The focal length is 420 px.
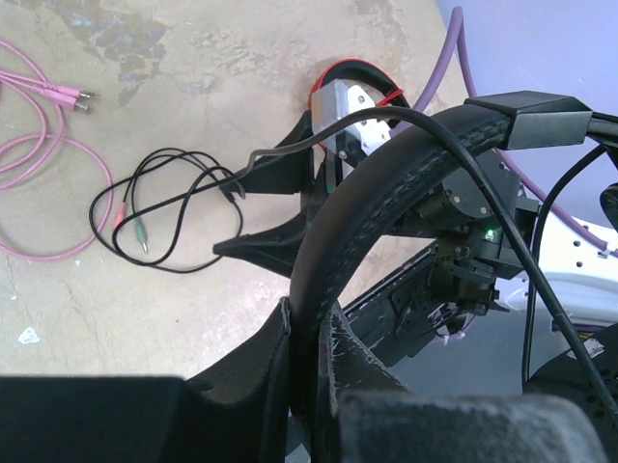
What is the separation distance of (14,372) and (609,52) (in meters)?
0.86

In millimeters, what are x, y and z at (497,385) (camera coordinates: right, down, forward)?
(357, 291, 755)

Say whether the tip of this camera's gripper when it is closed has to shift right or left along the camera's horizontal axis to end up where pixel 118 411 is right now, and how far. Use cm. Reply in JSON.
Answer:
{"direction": "left", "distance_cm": 1.7}

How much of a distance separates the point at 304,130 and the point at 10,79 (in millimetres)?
315

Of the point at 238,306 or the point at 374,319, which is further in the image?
the point at 374,319

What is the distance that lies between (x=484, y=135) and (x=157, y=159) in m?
0.46

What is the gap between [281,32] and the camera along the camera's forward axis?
1.926 feet

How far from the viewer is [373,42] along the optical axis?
26.10 inches

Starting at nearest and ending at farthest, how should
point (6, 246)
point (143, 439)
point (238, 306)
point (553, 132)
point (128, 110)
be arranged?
point (143, 439), point (553, 132), point (6, 246), point (128, 110), point (238, 306)

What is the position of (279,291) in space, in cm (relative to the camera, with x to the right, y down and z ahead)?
(-3.9, 8.2, 56.7)

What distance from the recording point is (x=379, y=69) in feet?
2.02

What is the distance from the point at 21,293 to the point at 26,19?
0.28 metres

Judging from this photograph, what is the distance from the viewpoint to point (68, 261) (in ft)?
1.50

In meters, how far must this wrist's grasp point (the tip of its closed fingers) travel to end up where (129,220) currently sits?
0.40

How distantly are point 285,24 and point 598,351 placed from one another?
0.56 m

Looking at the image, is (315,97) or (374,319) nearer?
(315,97)

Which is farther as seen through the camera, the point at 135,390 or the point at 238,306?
the point at 238,306

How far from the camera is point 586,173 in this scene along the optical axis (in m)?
0.69

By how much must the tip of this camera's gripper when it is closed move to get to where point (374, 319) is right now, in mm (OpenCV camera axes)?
(99, 109, 484)

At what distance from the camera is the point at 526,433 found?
30 millimetres

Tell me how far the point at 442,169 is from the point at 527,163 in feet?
2.58

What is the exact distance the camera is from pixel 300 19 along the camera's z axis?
60.2 centimetres

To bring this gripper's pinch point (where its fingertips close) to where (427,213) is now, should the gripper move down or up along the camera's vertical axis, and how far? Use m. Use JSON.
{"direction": "up", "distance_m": 0.040}

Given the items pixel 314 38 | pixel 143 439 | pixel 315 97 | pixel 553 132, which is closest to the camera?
pixel 143 439

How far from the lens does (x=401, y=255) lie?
0.67 m

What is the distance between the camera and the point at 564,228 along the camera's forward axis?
0.35 m

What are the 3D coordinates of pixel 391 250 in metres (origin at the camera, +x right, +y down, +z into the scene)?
(0.134, 0.030, 0.660)
